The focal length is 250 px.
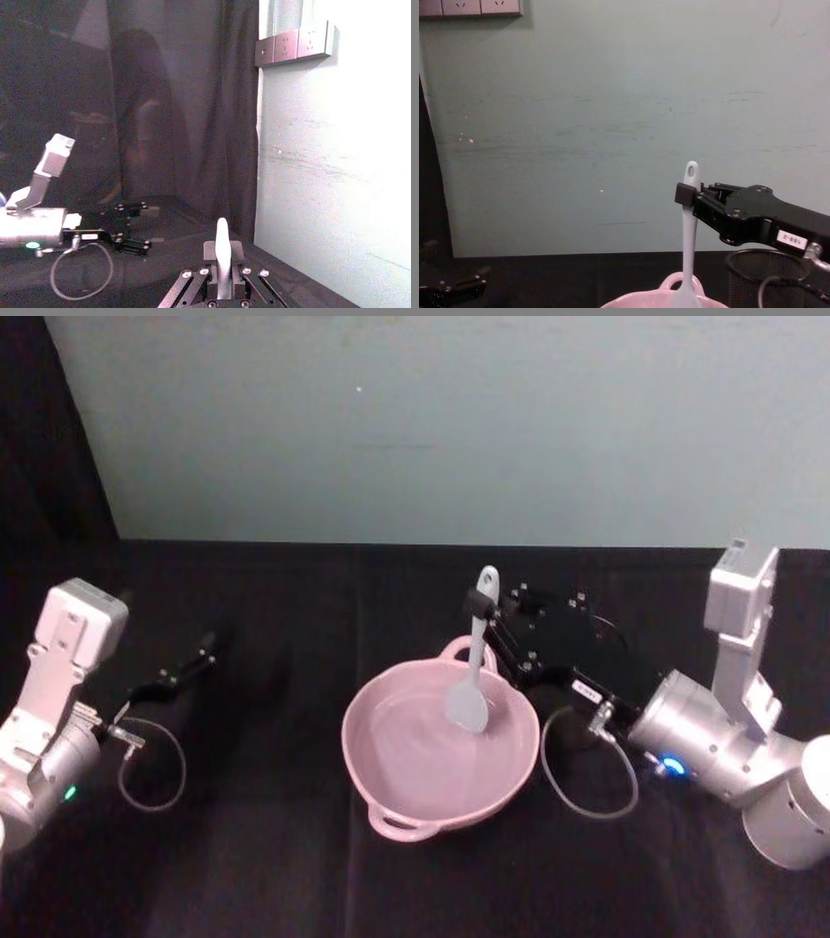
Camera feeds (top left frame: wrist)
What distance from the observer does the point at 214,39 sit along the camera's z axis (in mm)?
872

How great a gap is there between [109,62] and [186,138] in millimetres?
353

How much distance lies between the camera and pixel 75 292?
416mm

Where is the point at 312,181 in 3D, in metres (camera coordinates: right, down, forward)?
(0.338, 0.084, 0.794)

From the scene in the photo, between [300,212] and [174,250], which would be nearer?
[174,250]

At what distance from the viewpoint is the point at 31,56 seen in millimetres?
686

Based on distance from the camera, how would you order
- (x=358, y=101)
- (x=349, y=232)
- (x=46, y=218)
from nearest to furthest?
(x=46, y=218), (x=358, y=101), (x=349, y=232)

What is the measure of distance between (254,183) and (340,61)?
0.481 m

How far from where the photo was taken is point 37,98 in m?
0.711

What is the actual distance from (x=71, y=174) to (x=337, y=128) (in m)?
0.814

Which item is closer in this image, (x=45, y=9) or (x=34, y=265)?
(x=34, y=265)

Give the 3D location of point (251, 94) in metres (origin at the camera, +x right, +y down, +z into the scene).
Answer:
(0.170, -0.220, 0.919)

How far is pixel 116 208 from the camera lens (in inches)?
17.48

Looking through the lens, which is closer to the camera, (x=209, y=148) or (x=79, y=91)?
(x=79, y=91)

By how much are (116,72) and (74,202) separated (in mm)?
439

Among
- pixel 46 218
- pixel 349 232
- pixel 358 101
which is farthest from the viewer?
pixel 349 232

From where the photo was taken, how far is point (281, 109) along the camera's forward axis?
873 mm

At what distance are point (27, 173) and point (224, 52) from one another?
29.19 inches

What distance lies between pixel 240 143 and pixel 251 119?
0.098 metres

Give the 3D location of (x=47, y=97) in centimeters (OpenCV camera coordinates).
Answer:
(-45.2, -16.5, 72.1)

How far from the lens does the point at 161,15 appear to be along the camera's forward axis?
804mm

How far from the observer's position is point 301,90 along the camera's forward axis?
0.803 meters

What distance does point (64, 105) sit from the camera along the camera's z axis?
0.743 meters
